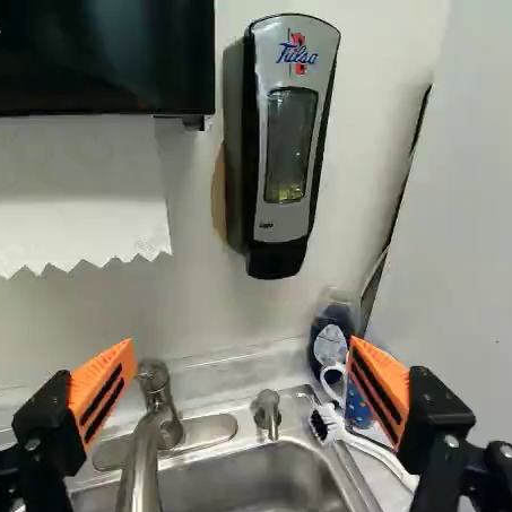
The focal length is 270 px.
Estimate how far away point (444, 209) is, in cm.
36.6
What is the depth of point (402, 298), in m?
0.455
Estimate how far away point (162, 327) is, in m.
0.511
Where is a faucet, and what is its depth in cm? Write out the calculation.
Location: (267, 415)
Edges: (263, 390), (269, 439)
Span in the image = sqrt((269 - 263)^2 + (439 - 390)^2) = 49 px
Real span ≈ 8.9 cm
Depth = focal length * real span / span in the image = 270 * 8.9 / 49 = 49.0 cm
